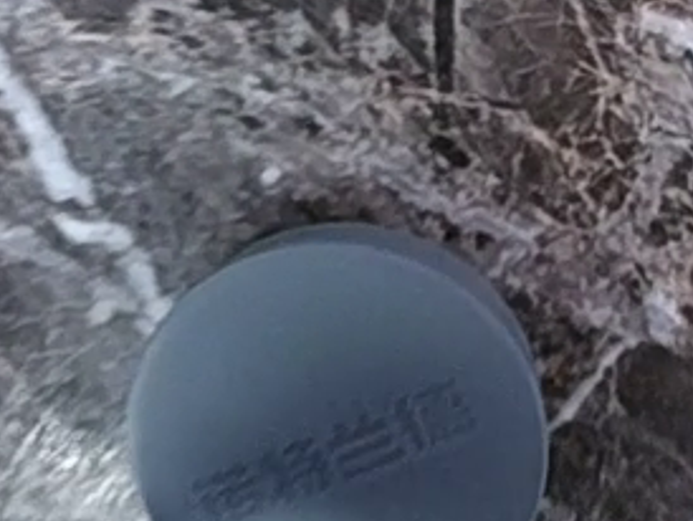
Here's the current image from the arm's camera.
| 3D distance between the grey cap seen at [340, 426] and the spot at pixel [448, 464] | 13 millimeters. |
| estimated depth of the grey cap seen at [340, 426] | 99 millimeters. |
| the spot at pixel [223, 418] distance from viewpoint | 101 millimeters. |
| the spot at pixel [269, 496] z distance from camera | 101 millimeters. |
